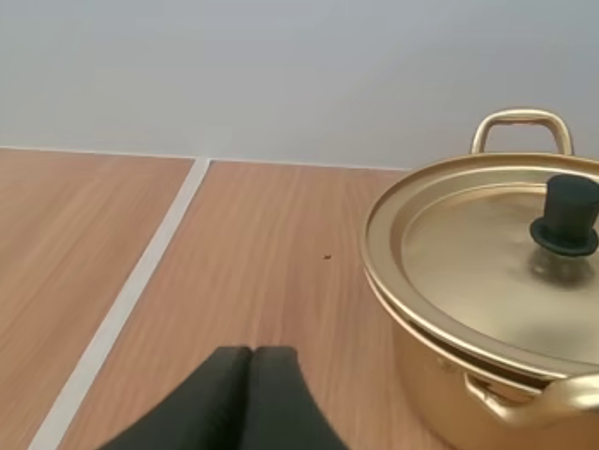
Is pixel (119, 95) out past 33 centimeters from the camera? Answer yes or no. Yes
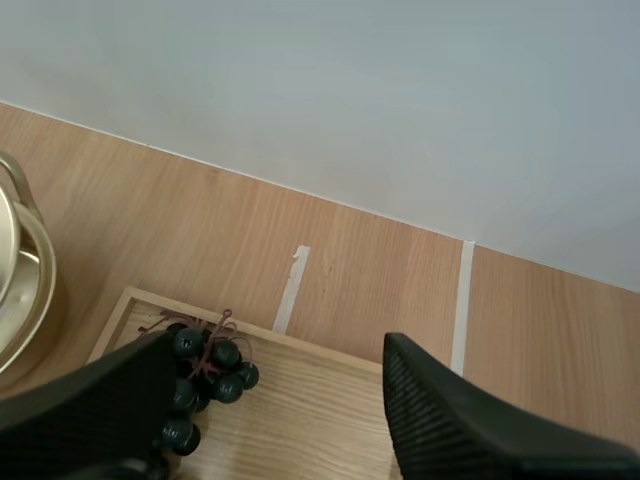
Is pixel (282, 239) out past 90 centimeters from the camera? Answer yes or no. No
